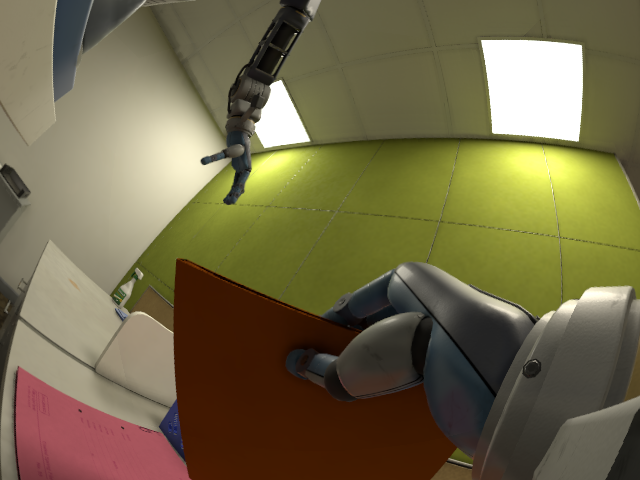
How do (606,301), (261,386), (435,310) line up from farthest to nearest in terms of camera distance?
(261,386) → (435,310) → (606,301)

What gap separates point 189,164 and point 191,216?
1.998 ft

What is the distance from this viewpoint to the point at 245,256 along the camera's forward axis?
4.622 ft

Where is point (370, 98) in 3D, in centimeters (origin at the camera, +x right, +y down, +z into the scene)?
(32.8, -92.0, 156.1)

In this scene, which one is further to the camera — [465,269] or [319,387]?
[465,269]

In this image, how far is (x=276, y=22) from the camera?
44.3cm

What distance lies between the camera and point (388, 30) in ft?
3.750

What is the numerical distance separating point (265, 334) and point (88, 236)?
94.48 inches

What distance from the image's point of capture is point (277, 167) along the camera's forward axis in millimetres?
2071

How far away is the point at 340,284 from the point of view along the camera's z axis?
104.2cm

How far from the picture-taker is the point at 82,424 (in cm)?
20.4

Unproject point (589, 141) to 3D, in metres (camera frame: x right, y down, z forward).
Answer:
(1.540, -0.563, 0.902)

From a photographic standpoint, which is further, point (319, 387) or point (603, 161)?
point (603, 161)

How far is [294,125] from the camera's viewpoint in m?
2.044

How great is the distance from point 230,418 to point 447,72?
165.9cm

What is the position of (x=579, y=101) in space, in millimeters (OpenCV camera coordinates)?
(1365, -728, 798)

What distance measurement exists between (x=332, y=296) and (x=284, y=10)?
3.047 feet

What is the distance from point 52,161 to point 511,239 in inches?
114.75

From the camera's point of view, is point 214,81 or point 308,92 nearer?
point 308,92

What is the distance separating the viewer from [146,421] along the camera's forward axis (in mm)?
387

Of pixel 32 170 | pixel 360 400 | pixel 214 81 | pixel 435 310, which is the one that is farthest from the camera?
pixel 214 81

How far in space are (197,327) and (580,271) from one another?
3.629 feet

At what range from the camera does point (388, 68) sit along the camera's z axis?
133.6 cm
